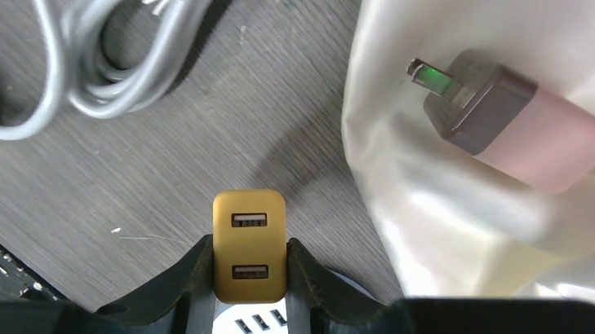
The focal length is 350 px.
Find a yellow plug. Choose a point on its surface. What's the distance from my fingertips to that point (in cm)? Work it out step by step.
Where the fingertips would meet: at (249, 242), depth: about 14.9 cm
Yellow plug: at (250, 252), depth: about 12.3 cm
Ahead = object depth - fingertip depth = 12.3 - 14.9 = -2.6 cm
Right of the fingertips: about 0.1 cm
Down from the fingertips: about 0.0 cm
Total distance = sqrt(ahead^2 + right^2 + down^2) = sqrt((-2.6)^2 + 0.1^2 + 0.0^2) = 2.6 cm
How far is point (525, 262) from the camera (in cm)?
14.9
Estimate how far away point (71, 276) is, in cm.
26.1
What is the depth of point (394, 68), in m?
0.14
